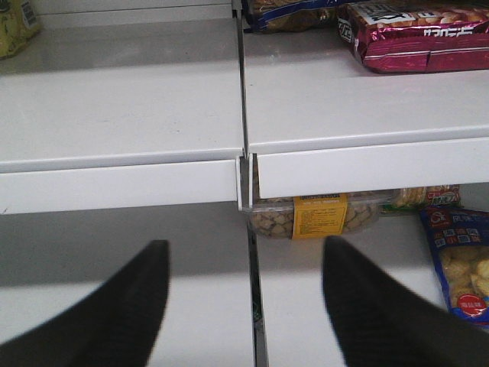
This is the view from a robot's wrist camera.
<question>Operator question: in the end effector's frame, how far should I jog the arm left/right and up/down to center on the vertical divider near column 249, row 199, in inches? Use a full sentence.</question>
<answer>It's 0.2 inches right and 1.4 inches down in the gripper's frame.</answer>
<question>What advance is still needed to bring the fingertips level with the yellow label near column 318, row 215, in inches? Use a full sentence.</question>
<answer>The yellow label near column 318, row 215 lies ahead of the gripper tips, along the gripper axis, by 14.3 inches.</answer>
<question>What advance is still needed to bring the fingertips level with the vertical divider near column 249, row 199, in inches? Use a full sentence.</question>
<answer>The vertical divider near column 249, row 199 lies ahead of the gripper tips, along the gripper axis, by 4.8 inches.</answer>
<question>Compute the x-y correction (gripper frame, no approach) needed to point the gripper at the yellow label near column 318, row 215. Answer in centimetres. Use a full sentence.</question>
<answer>It's 10.8 centimetres right and 17.4 centimetres down in the gripper's frame.</answer>
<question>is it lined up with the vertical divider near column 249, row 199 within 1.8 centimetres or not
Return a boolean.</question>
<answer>false</answer>
